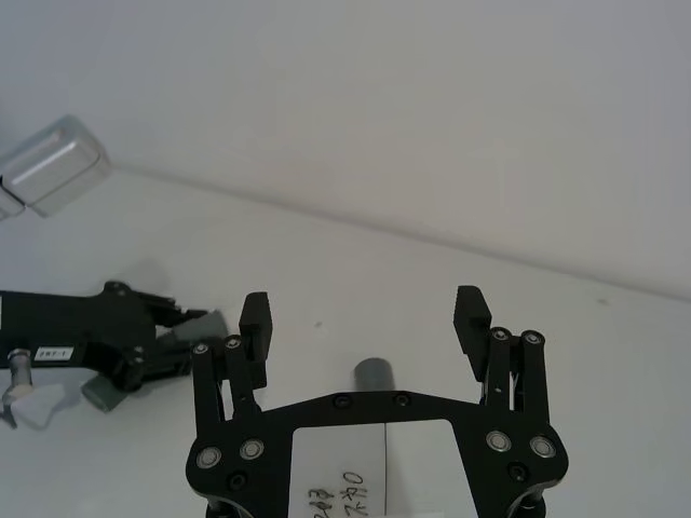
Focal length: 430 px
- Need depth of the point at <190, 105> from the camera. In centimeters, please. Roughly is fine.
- I'd estimate 42 cm.
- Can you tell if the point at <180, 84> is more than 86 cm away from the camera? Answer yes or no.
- No.
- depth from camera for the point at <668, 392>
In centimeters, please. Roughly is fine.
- It's about 32 cm away.
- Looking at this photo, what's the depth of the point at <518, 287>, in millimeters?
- 401 mm from the camera.
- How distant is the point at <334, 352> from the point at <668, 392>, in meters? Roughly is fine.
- I get 0.25 m.
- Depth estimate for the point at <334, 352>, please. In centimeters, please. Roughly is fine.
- Depth: 33 cm.
